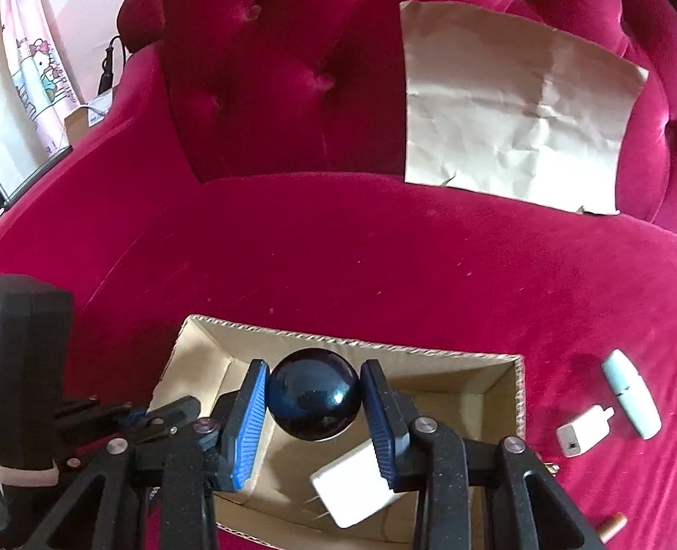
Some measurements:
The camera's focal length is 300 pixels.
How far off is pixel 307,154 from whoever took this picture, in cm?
42.6 cm
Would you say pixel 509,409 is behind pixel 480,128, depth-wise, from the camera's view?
No
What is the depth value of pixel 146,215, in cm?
42.7 cm
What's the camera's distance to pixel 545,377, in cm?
18.9 cm
